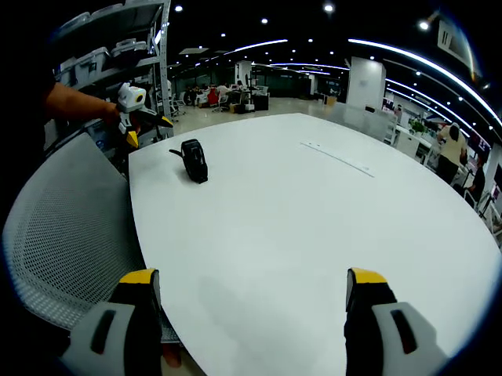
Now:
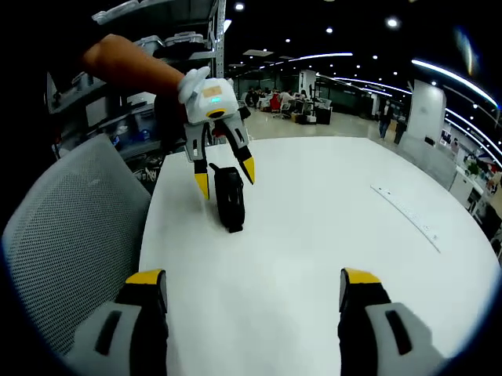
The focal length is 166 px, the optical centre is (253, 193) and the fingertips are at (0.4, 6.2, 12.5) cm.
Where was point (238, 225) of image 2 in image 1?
[204, 177]
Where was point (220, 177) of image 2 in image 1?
[185, 147]
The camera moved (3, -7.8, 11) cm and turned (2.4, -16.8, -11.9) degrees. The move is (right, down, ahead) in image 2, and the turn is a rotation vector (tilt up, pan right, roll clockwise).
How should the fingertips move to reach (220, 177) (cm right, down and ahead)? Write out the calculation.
Same point in image 1: (185, 147)
Lens distortion: too large to triangulate
Estimated depth ≈ 26.6 cm
Right of the camera ≈ -5.5 cm
Down from the camera ≈ -2.6 cm
From the fingertips = (right, down, depth) − fingertips = (-5.5, -2.6, 26.6) − (0.4, 6.2, 12.5) = (-5.9, -8.8, 14.1) cm
Between the fingers? no
